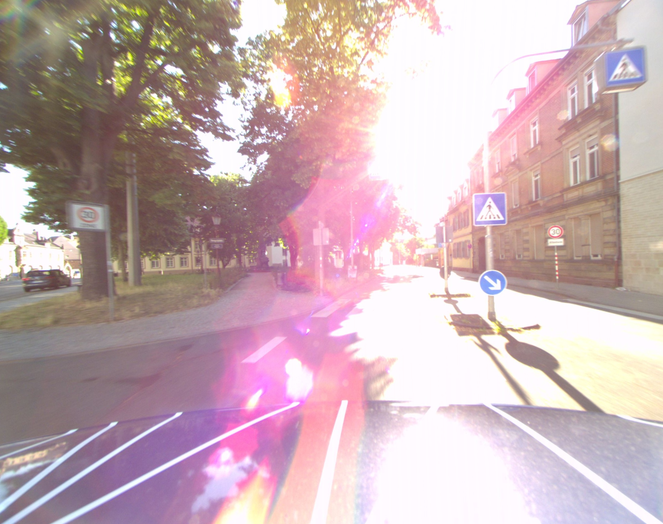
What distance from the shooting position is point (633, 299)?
9.25m

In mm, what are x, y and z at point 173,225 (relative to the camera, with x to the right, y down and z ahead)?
(-10243, -2351, 18562)

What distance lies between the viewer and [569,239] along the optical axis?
14.0m

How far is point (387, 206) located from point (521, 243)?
35.4 ft

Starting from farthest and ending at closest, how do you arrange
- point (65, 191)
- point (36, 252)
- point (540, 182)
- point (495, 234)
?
point (36, 252) → point (495, 234) → point (540, 182) → point (65, 191)

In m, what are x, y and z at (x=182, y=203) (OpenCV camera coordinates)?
(-5.44, -2.15, 10.44)

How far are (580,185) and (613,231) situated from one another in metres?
2.89

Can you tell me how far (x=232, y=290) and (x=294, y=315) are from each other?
6.90m

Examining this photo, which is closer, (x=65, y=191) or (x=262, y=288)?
(x=65, y=191)

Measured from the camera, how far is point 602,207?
38.4ft

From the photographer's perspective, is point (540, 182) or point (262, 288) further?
point (540, 182)

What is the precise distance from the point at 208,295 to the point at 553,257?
1833cm

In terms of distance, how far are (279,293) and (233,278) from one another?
7805 mm

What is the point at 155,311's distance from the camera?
863 cm

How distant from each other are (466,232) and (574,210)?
17772 mm

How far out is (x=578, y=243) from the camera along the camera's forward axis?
44.7ft

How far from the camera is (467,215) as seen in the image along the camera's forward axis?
1223 inches

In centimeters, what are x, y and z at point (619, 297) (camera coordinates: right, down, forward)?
(1081, 133, 980)

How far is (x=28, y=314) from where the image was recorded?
833 cm

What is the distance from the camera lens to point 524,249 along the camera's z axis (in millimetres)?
18510

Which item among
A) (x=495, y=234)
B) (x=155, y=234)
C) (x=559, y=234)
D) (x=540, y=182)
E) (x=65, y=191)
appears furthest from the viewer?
(x=495, y=234)

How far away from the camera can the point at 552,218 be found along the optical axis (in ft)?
50.3

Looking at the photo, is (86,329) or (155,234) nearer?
(86,329)
